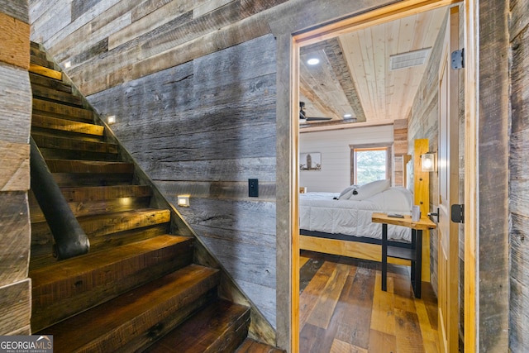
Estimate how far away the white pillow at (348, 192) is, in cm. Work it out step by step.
Edge pixels: (337, 199), (358, 187)
True size ≈ 38.7 cm
Size in the image = √((358 - 337)² + (199 - 187)²) = 24 px
Focal length ≈ 230 px
Distance from the camera = focal length · true size / size in the image = 230 · 38.7 / 24 = 370.9 cm
